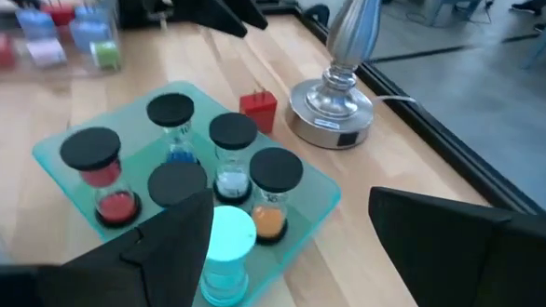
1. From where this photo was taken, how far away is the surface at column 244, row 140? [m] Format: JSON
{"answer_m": 0.276}
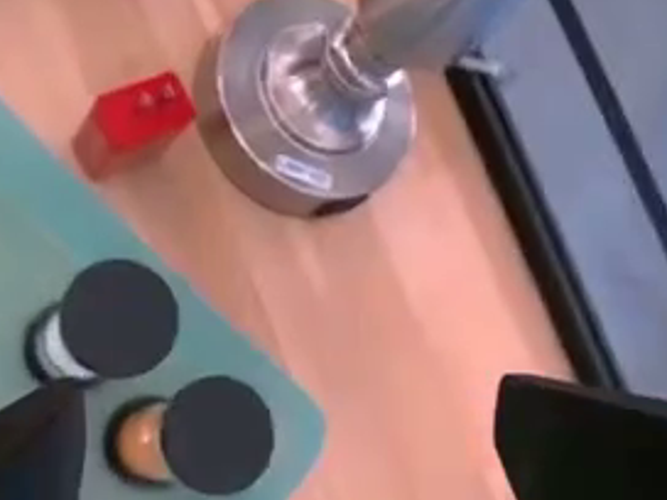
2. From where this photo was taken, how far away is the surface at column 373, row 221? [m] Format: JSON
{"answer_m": 0.495}
